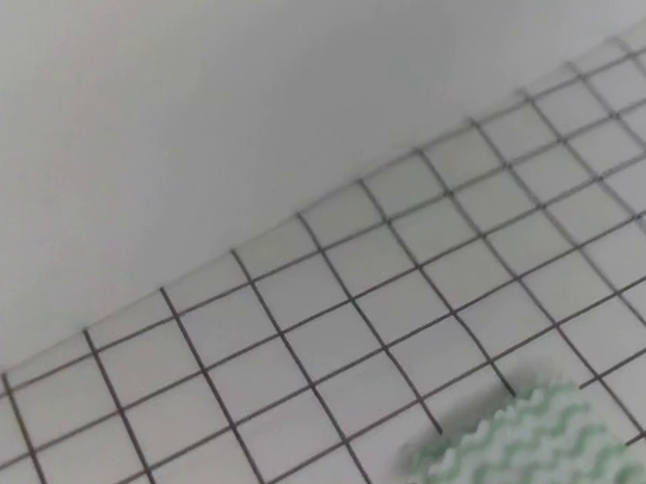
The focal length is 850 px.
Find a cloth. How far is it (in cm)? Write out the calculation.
Location: (539, 481)
Edges: (412, 467), (643, 467)
Size in the image = 643 - 412 = 231 px
Real size ≈ 12.4 cm
Distance = focal length × real size / size in the image = 850 × 12.4 / 231 = 45.6 cm
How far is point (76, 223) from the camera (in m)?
0.430
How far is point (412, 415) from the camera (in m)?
0.475
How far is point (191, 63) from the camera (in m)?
0.398
